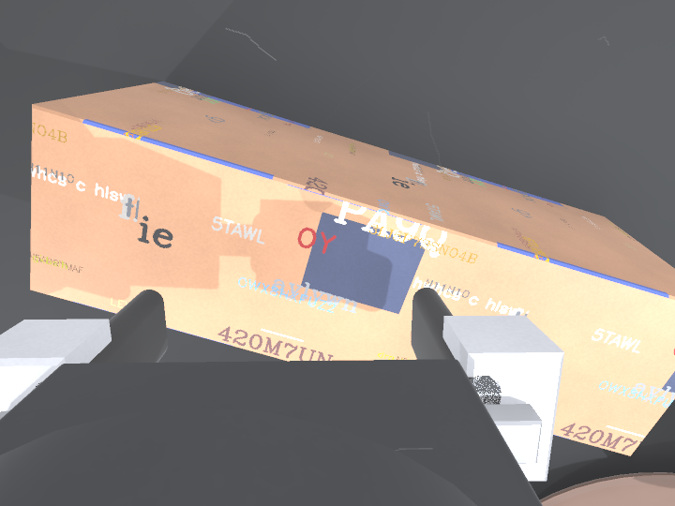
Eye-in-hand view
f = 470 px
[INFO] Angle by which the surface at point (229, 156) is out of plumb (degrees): 0
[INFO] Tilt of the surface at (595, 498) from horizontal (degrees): 0
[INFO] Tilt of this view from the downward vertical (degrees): 24
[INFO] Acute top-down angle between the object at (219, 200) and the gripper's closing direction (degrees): 16
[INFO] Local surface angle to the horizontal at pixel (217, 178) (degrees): 0
